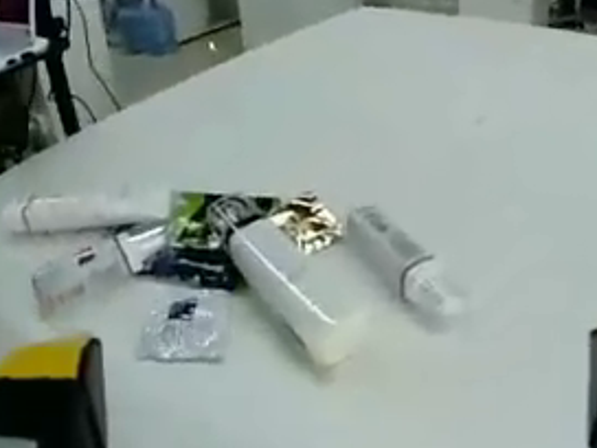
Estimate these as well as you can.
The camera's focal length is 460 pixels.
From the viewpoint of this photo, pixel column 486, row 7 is 197.9 centimetres away.
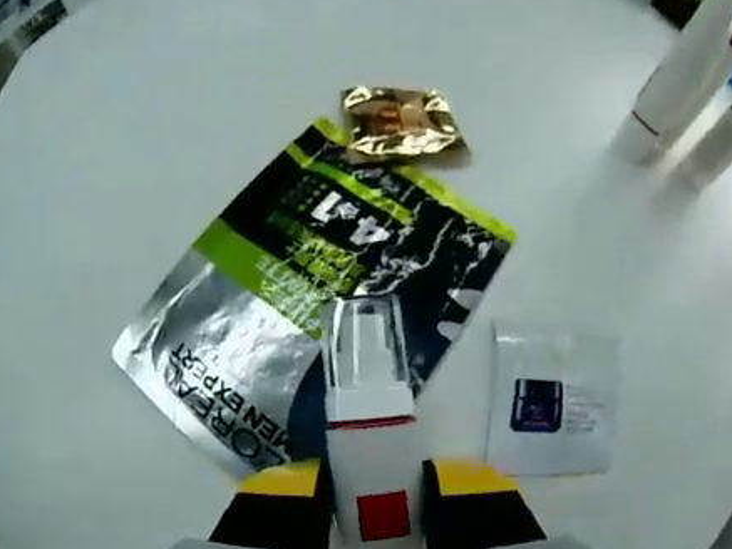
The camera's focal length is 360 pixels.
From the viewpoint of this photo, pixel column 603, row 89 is 22.4 centimetres away.
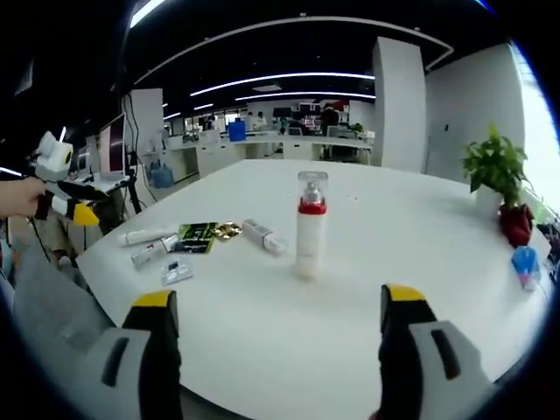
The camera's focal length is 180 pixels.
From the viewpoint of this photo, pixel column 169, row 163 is 319.1 centimetres away.
